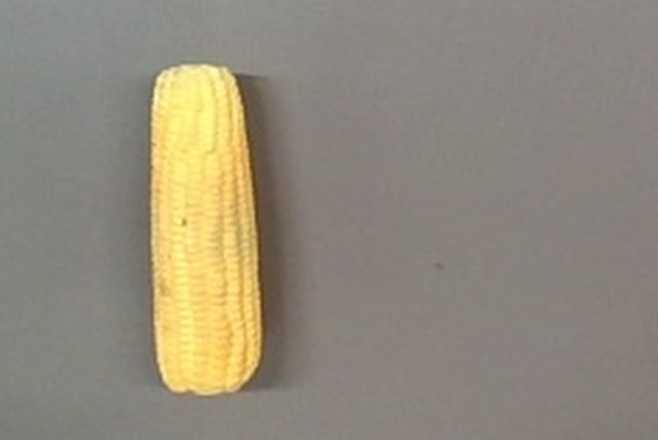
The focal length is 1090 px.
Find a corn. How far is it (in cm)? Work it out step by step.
Location: (200, 214)
Opposite edges: (194, 65), (211, 393)
Span in the image = sqrt((211 - 194)^2 + (393 - 65)^2) = 328 px
True span: about 15.4 cm
Distance = focal length * true span / span in the image = 1090 * 15.4 / 328 = 51.2 cm
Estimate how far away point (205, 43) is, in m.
0.53
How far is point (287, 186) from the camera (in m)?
0.54
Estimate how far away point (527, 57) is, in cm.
52.8
